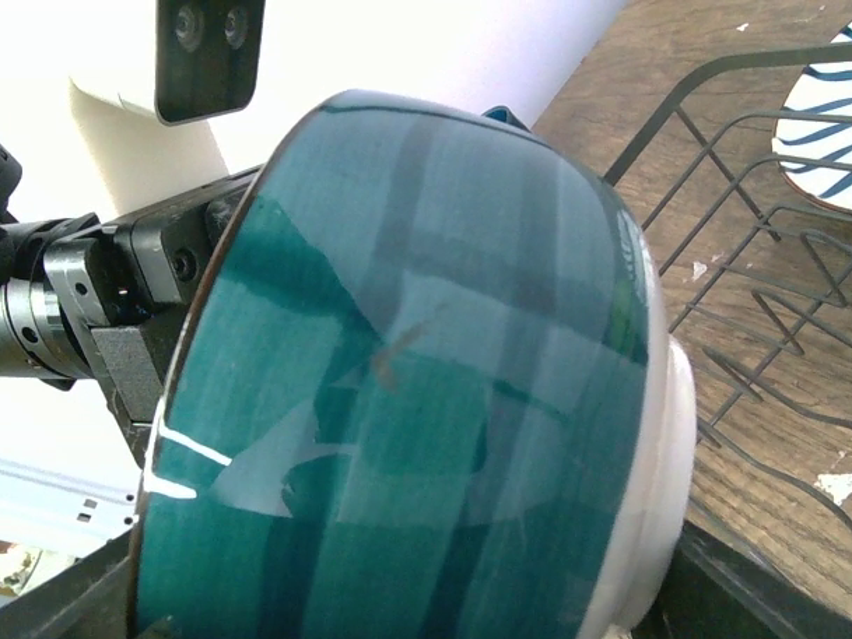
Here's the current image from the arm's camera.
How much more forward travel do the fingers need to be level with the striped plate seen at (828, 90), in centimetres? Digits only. 31.0
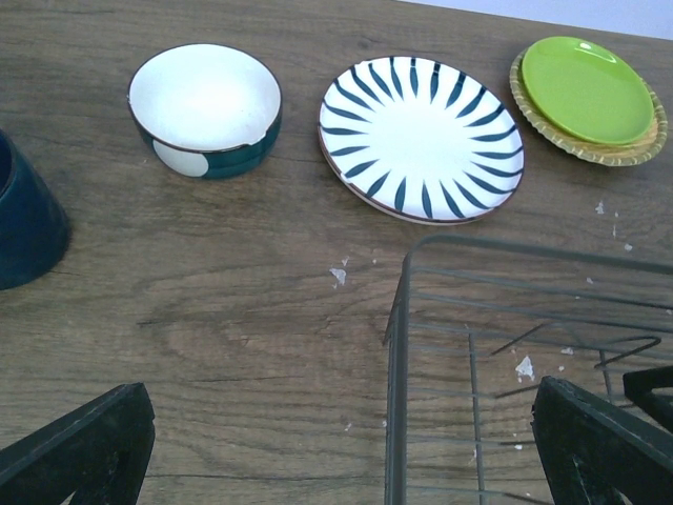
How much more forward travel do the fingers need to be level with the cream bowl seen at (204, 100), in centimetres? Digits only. 31.5
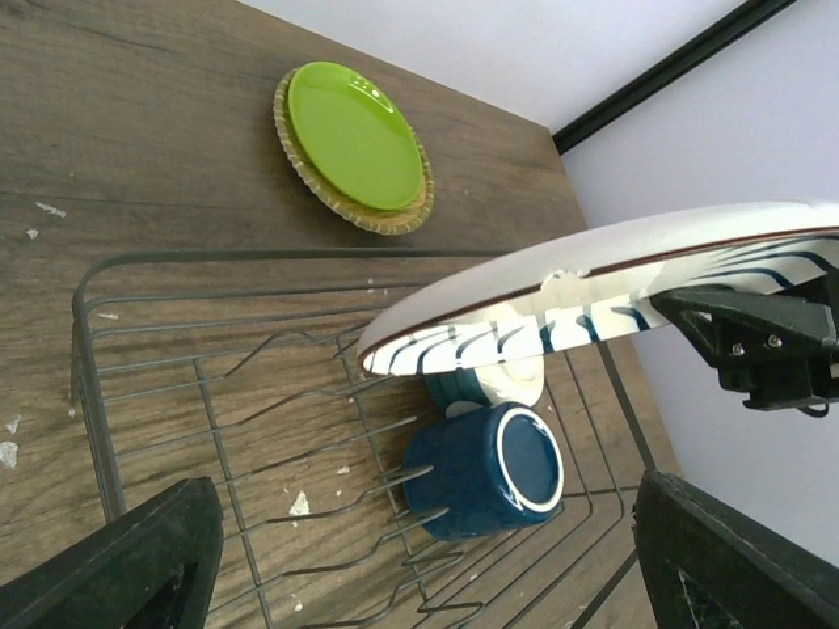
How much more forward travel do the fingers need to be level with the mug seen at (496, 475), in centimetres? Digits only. 18.0
